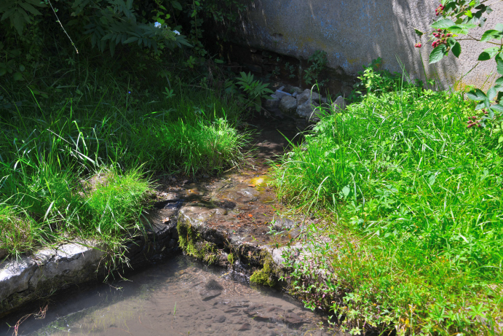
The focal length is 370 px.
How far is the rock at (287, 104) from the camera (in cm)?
514.8
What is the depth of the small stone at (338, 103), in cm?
466.0
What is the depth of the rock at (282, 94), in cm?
543.8
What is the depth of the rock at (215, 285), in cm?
260.9
